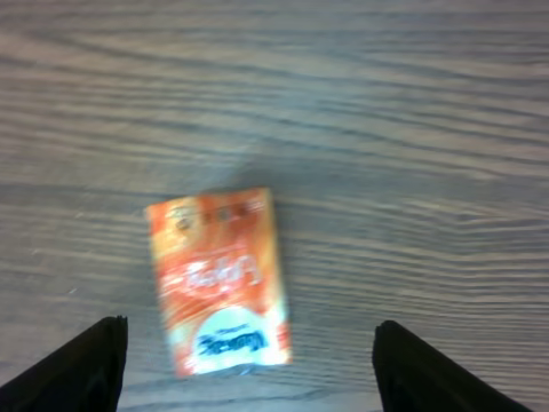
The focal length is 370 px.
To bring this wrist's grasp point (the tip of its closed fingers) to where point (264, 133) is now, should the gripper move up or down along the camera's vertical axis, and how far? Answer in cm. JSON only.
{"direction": "up", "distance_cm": 6.9}

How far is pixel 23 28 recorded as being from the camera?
0.169 m

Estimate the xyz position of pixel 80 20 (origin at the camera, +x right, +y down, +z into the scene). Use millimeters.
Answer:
(-92, -89, 170)

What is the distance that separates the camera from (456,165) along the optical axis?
180 mm

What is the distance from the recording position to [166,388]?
17.9cm

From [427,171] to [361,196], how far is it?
33mm

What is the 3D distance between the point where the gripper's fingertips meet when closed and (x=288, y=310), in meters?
0.088

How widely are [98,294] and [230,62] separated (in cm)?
12.8

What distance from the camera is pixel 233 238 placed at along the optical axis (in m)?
0.151

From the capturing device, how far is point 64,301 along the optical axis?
175 millimetres

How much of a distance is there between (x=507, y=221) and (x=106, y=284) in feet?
0.638

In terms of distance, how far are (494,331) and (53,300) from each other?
0.215 m

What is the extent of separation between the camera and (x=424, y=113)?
178 mm

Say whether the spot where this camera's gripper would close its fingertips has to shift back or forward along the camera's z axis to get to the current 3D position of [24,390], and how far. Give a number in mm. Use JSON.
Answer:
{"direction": "back", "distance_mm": 37}

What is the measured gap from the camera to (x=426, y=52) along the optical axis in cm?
17.7

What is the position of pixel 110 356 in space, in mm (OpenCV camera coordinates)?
(-38, 35, 84)

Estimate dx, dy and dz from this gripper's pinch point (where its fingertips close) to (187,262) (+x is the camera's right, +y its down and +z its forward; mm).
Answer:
(-30, -11, 54)

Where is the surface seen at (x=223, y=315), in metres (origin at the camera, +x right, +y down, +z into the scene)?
(-0.021, 0.045, 0.152)

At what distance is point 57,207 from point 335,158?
5.35 inches

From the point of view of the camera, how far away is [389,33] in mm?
176

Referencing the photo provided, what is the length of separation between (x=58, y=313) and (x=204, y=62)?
14.1cm

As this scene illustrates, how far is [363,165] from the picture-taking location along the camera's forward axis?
178mm
